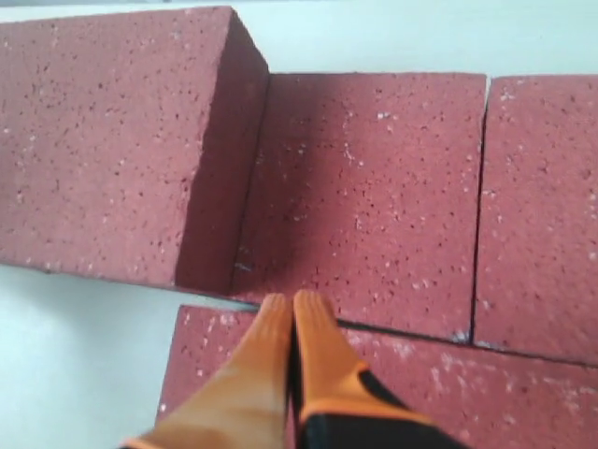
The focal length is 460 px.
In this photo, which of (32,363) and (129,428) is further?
(32,363)

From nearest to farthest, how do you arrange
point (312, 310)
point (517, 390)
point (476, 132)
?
point (312, 310) → point (517, 390) → point (476, 132)

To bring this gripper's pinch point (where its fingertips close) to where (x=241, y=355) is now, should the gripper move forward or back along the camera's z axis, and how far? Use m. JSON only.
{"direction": "back", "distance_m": 0.036}

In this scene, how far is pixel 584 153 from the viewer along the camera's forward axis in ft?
0.624

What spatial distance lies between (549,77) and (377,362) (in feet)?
0.471

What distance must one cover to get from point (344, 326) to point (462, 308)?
0.162ft

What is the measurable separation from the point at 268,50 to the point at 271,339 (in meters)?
0.245

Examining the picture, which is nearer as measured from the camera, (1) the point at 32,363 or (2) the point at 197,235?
(2) the point at 197,235

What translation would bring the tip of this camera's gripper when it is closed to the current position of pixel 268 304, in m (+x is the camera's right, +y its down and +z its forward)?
(-0.006, -0.009, -0.014)

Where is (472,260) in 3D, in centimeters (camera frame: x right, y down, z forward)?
(7.2, 2.3, 19.1)

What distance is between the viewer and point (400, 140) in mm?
214

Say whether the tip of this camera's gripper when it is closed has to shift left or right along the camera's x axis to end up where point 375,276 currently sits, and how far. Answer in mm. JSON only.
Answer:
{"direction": "right", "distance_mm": 34}

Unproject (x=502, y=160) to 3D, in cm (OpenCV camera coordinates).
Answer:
(8.8, -1.9, 19.9)

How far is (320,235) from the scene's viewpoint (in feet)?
0.697

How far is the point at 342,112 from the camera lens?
22.8 centimetres

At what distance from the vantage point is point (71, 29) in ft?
0.740

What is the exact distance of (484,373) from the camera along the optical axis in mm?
176

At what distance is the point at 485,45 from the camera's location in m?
0.256

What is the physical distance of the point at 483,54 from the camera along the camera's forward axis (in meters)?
0.255

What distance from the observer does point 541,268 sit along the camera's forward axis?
183mm

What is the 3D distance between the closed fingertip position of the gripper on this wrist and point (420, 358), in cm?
8.6

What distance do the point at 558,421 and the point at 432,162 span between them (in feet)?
0.360

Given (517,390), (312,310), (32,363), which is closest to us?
(312,310)

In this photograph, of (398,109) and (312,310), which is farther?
(398,109)

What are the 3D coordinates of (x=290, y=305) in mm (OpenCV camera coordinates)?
(-2, 23, 106)

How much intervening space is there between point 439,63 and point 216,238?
16.1 cm

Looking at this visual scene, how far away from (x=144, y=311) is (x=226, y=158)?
0.124 m
